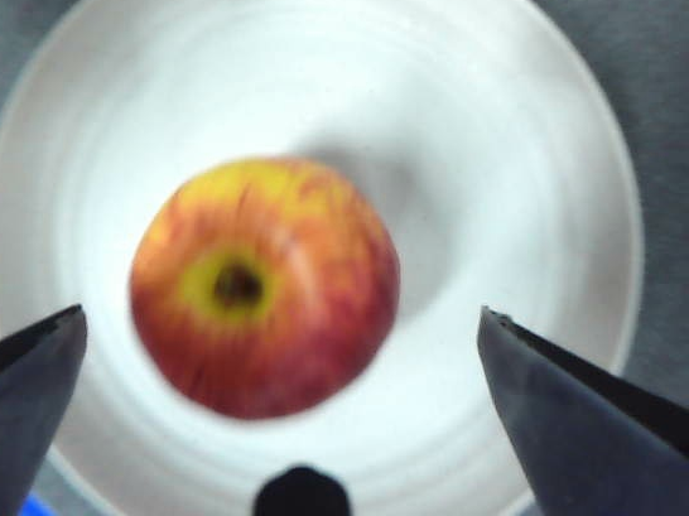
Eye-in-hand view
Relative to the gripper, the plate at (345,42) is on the right.
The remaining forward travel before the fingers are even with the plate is 0.083 m.
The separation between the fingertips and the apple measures 0.012 m.
